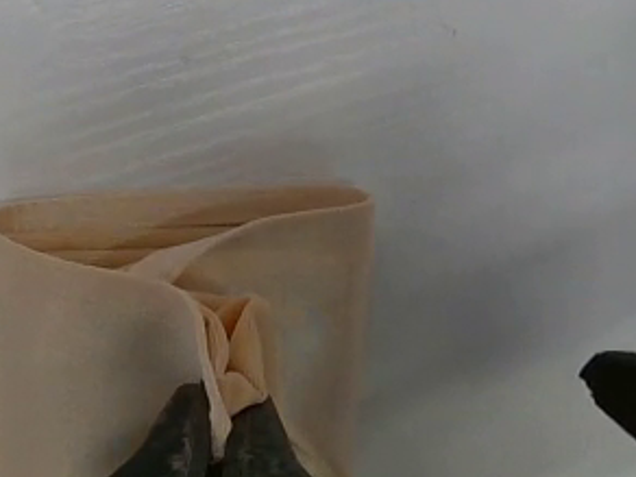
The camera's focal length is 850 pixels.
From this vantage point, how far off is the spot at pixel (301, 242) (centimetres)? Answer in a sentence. Judging by eye, the spot at pixel (301, 242) is 19.0 centimeters from the camera.
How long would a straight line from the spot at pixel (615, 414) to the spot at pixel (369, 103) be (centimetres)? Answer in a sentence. Measured in 3D, the distance from the spot at pixel (615, 414) to the spot at pixel (369, 103) is 9.1 centimeters.
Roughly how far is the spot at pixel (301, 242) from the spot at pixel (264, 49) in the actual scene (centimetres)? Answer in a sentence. The direct distance between the spot at pixel (301, 242) and the spot at pixel (264, 49) works out to 4.2 centimeters.
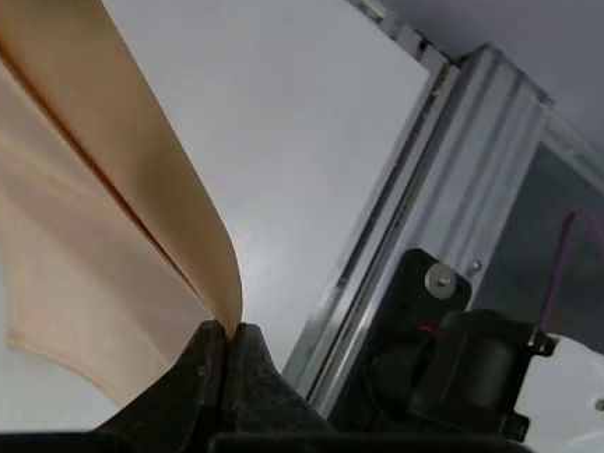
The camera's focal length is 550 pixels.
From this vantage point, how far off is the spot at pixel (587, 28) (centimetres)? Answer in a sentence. Judging by eye, the spot at pixel (587, 28) is 45.5 centimeters from the camera.
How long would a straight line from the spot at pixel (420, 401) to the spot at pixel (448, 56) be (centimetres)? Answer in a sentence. Measured in 3D, the distance from the spot at pixel (420, 401) to the spot at pixel (448, 56) is 33.8 centimeters.
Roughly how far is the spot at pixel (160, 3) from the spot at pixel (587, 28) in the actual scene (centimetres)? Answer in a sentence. The direct distance between the spot at pixel (160, 3) and the spot at pixel (587, 28) works out to 32.7 centimeters.
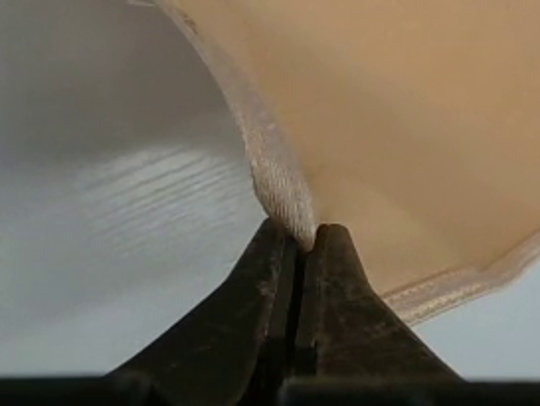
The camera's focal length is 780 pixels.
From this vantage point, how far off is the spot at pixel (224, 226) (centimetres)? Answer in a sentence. Judging by eye, the spot at pixel (224, 226) is 23.0 centimeters from the camera.
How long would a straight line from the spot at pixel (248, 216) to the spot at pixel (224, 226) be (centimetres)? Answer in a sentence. Measured in 3D, the distance from the spot at pixel (248, 216) to the spot at pixel (224, 226) is 0.8 centimeters.
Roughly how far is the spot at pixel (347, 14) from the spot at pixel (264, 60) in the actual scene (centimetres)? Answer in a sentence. The direct distance between the spot at pixel (347, 14) and the spot at pixel (264, 60) works out to 3.0 centimeters.
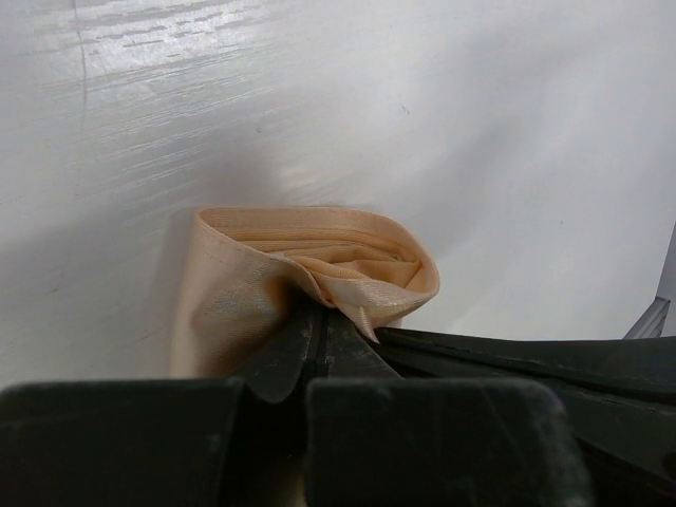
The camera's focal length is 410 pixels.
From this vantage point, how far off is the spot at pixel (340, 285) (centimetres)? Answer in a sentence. Judging by eye, the spot at pixel (340, 285) is 12.3 centimeters from the camera.
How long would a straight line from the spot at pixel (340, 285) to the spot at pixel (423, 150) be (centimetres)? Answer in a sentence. Measured in 3D, the distance from the spot at pixel (340, 285) to the spot at pixel (423, 150) is 7.8 centimeters.
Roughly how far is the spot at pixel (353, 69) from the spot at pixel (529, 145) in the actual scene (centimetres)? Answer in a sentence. The direct distance between the spot at pixel (353, 69) and the spot at pixel (529, 145) works out to 12.9 centimeters.
